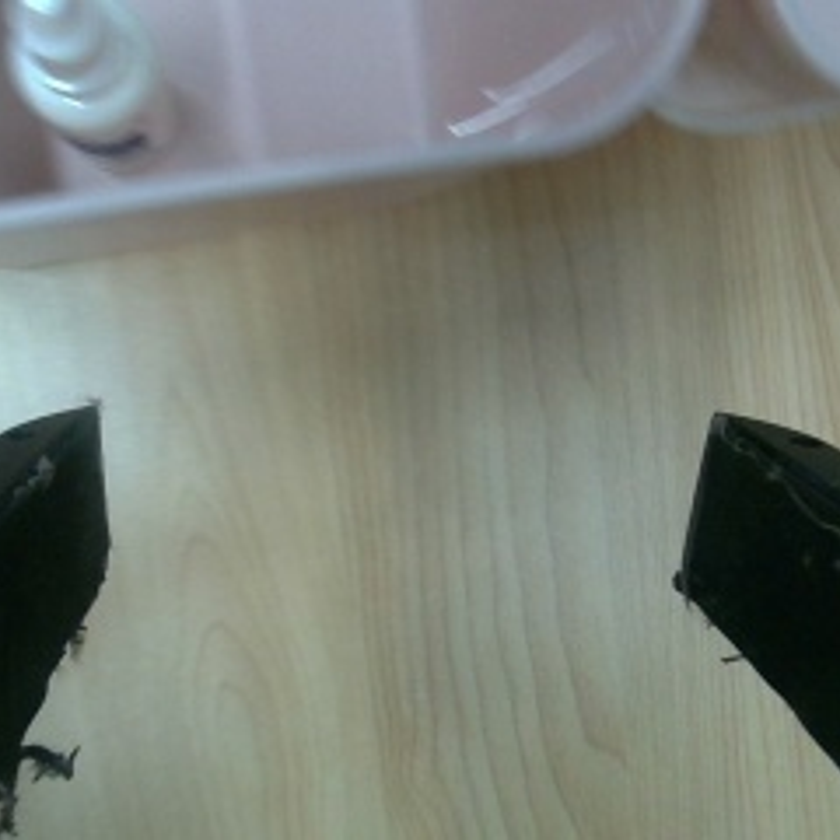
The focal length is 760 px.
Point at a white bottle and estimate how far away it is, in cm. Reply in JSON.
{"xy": [82, 57], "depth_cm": 14.5}
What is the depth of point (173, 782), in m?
0.251
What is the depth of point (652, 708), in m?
0.263
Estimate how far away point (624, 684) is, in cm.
26.1
